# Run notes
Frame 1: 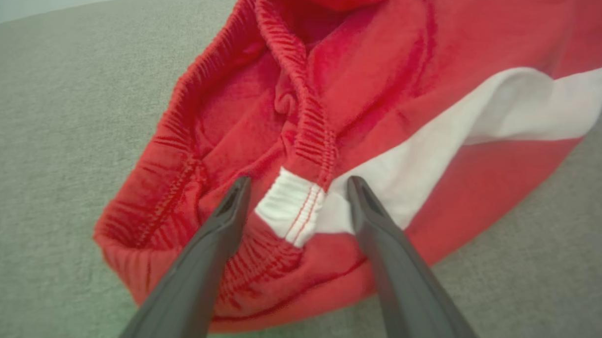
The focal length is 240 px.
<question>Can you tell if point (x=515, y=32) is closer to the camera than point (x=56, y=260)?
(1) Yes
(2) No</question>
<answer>2</answer>
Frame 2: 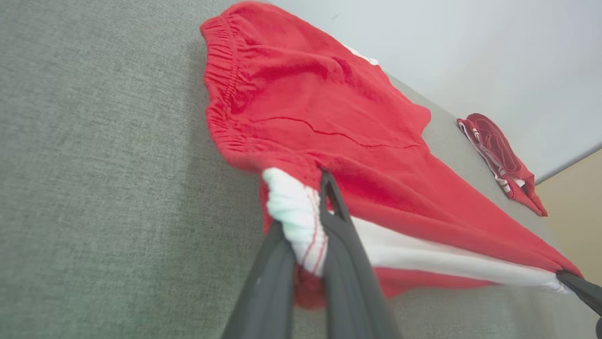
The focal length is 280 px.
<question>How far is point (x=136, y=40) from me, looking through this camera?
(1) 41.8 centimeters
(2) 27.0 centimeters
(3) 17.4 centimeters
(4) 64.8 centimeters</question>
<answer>3</answer>
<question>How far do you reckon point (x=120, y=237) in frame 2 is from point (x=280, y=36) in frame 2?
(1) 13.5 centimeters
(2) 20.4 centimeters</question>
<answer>2</answer>
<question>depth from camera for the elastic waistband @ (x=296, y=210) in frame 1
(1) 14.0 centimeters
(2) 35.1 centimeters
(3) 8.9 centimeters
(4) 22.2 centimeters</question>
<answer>3</answer>
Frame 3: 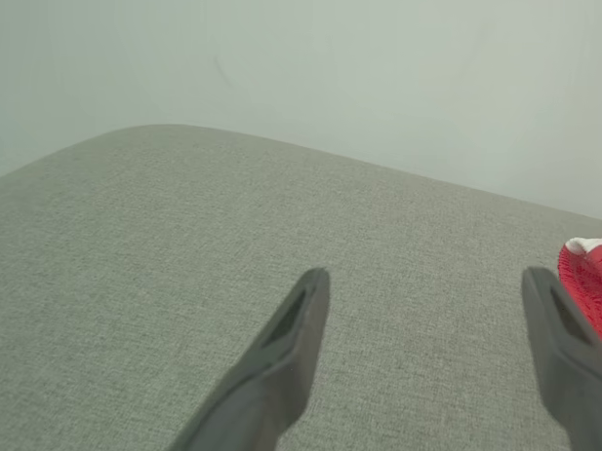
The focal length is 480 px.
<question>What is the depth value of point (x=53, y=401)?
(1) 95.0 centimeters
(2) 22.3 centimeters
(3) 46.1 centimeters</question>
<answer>2</answer>
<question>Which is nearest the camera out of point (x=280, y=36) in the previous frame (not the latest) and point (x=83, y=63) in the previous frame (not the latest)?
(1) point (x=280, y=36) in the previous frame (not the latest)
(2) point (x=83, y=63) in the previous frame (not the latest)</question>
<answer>2</answer>
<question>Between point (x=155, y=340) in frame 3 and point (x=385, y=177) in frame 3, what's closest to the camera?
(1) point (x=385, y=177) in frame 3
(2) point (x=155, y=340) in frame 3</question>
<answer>2</answer>
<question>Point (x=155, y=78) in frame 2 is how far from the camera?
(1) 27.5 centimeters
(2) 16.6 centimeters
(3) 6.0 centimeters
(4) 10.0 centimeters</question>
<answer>2</answer>
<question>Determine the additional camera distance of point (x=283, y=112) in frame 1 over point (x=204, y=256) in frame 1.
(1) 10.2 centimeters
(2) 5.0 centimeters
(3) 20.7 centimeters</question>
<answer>2</answer>
